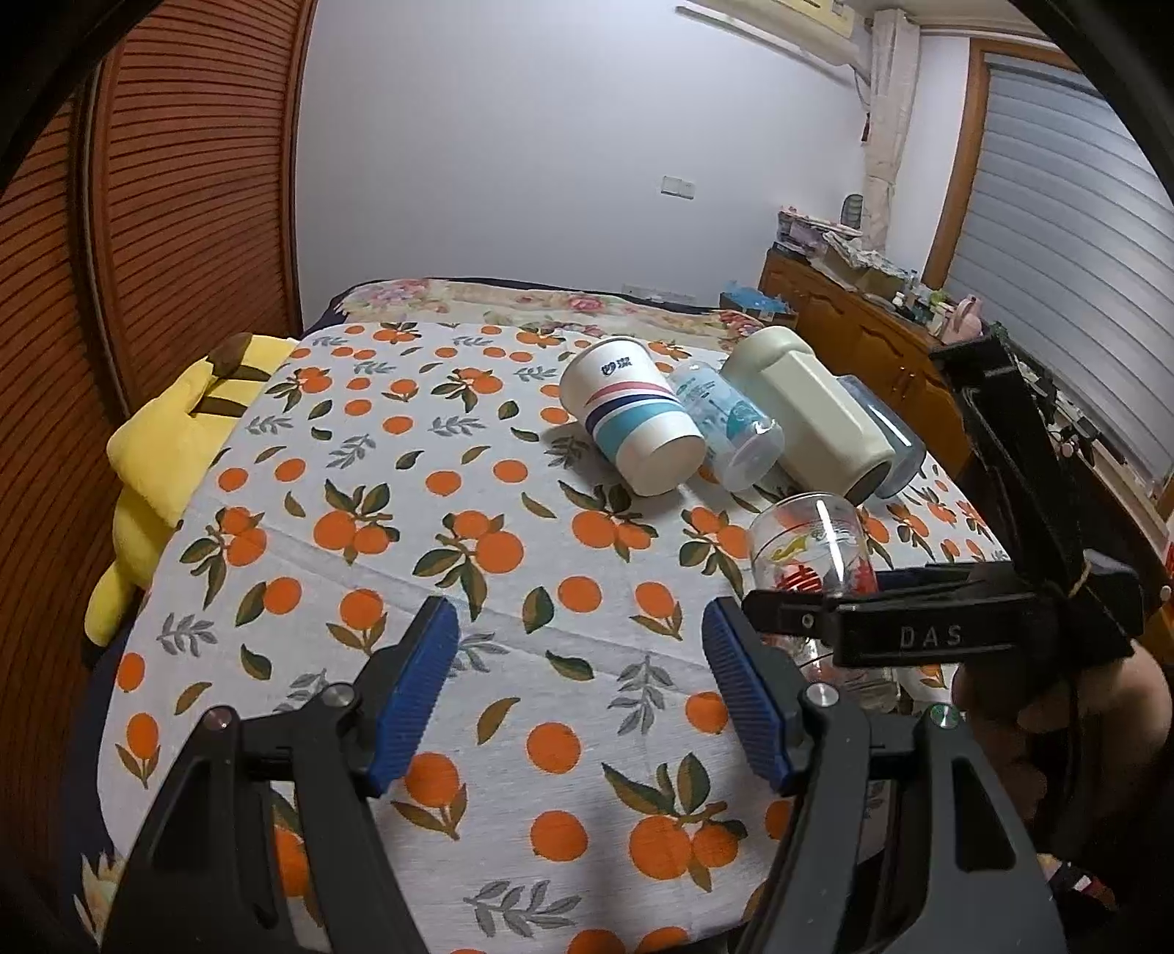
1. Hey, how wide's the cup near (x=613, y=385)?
~2.2in.
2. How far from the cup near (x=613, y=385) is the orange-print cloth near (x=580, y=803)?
~8.5in.
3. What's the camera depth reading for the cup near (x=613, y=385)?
~10.3in.
